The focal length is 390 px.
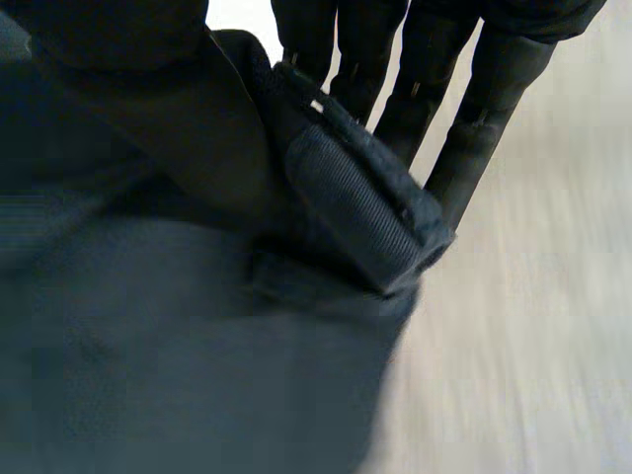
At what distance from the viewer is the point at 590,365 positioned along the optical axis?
1.670 feet

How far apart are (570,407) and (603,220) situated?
10.14 inches

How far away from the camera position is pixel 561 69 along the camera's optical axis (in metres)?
0.59

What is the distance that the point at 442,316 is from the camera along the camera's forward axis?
57.8cm

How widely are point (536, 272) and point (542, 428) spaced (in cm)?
20.8

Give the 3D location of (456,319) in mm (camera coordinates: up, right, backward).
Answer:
(-126, 212, -572)

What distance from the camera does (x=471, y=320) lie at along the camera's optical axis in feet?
1.85

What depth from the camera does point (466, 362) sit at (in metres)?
0.56

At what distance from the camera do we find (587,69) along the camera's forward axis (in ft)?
1.91

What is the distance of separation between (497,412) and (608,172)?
373 mm

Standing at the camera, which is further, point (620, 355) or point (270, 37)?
point (270, 37)

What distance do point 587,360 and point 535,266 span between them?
0.450ft

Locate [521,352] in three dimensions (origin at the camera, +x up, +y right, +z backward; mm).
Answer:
(-165, 291, -537)

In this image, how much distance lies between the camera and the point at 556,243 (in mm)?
550

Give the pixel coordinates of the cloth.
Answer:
(355, 207)

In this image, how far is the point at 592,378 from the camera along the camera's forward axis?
50.5 centimetres
